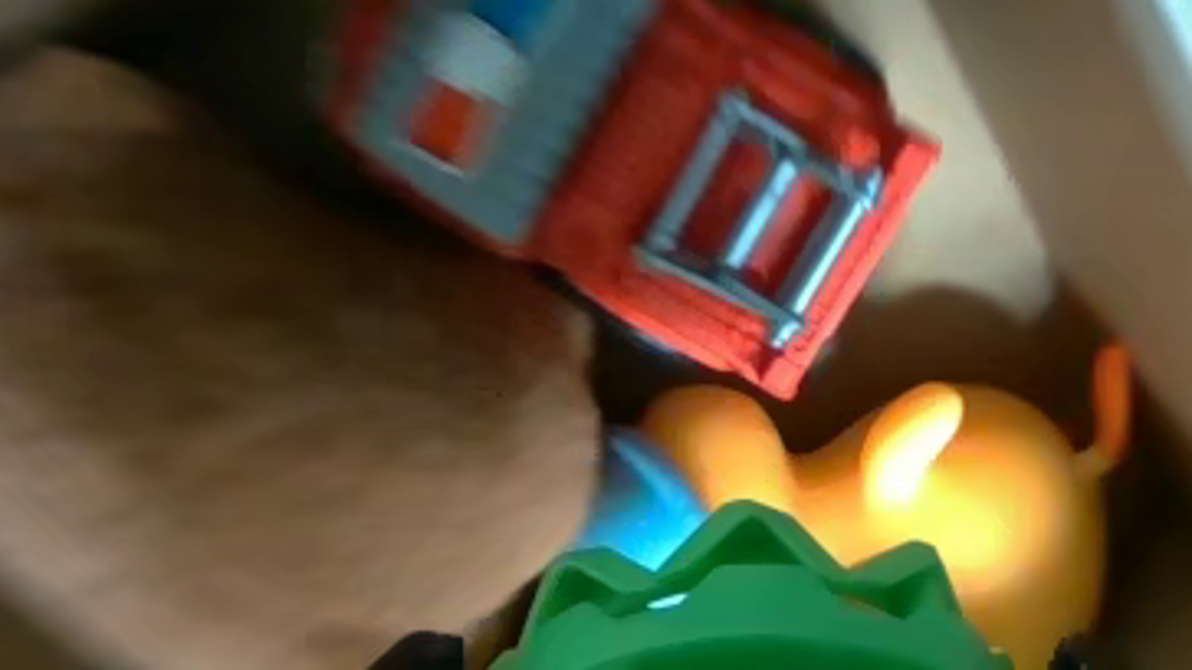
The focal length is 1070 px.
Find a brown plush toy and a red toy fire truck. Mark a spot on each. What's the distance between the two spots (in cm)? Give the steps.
Brown plush toy: pixel (218, 402), depth ≈ 13.3 cm
Red toy fire truck: pixel (612, 119), depth ≈ 14.6 cm
Offset in the image plane ≈ 6.1 cm
Depth offset = 14.6 - 13.3 = 1.3 cm
Distance = sqrt(offset in the image plane^2 + depth offset^2) = sqrt(6.1^2 + 1.3^2) = 6.2 cm
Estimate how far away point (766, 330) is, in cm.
16.1
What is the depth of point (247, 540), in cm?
13.1
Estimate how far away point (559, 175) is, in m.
0.15
